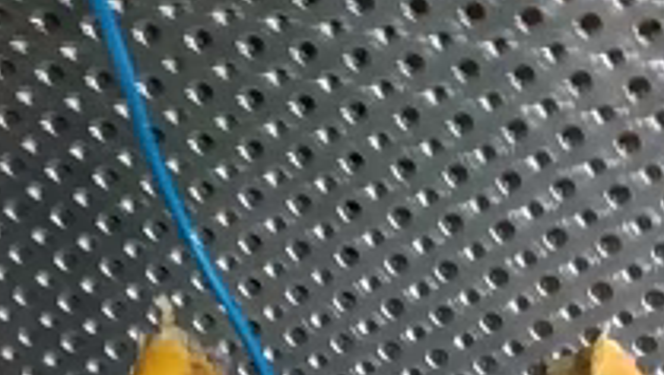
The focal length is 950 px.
(1) How far would I have to move to get from the spot at pixel <465, 274> to the spot at pixel <363, 17> in a straight line (cm)? No need to be exact.
Solution: 11 centimeters
(2) Depth estimate for the spot at pixel <195, 68>, please. Give it in cm. No need to be exact.
Solution: 37 centimeters
(3) For this image, determine the depth of the spot at pixel <144, 265>. Give it in cm. No need to be exact.
Solution: 40 centimeters
